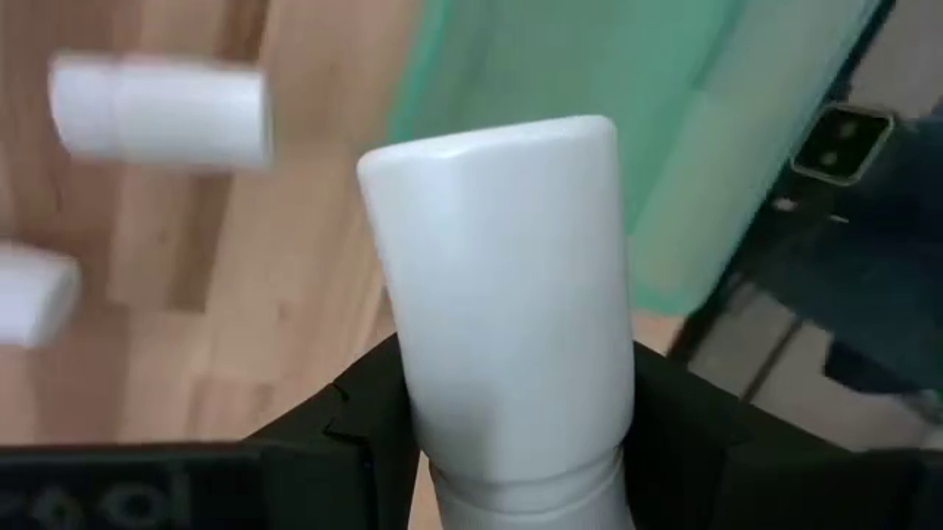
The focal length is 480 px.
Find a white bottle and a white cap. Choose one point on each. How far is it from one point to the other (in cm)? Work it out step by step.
White bottle: at (495, 199), depth ≈ 6.5 cm
White cap: at (40, 277), depth ≈ 19.5 cm
Gap across the image ≈ 18.2 cm
Depth gap = 19.5 - 6.5 = 13.0 cm
Total distance = √(gap across the image² + depth gap²) = √(18.2² + 13.0²) = 22.4 cm
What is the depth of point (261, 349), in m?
0.271
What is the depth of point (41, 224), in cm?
21.2
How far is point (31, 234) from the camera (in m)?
0.212
